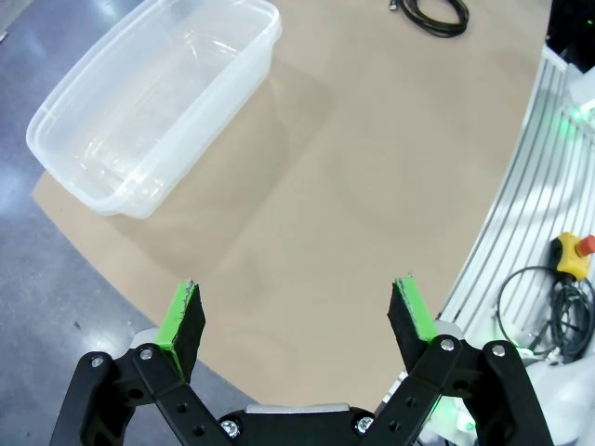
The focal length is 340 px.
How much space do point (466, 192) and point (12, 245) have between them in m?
1.932

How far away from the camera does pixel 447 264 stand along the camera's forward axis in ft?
1.346

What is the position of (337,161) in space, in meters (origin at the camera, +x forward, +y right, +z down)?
(0.440, 0.053, -0.089)

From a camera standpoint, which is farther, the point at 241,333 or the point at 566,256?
the point at 566,256

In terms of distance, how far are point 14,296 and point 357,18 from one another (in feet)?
6.061

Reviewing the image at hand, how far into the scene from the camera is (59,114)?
1.178 ft

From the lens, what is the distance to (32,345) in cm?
119.6

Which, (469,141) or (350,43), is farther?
(350,43)

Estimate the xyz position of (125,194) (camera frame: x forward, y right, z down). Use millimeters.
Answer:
(308, -173, -34)

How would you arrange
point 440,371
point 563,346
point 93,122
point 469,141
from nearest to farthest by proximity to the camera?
point 440,371 → point 93,122 → point 469,141 → point 563,346

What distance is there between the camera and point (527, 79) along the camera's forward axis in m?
0.496

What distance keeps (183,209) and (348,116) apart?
0.852 ft

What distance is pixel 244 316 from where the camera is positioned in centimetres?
39.1

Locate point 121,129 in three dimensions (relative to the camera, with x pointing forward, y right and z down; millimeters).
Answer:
(435, -258, -145)

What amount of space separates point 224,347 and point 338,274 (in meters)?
0.165

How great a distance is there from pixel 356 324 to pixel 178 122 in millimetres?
306

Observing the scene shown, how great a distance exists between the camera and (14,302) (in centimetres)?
123.7

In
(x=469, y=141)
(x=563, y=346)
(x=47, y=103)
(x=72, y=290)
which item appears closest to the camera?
(x=47, y=103)

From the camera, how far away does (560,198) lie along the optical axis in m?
0.596

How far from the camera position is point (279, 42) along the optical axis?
48.8 cm

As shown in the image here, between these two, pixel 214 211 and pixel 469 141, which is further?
pixel 469 141

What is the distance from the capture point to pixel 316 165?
1.436 ft

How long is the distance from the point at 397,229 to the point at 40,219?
66.20 inches
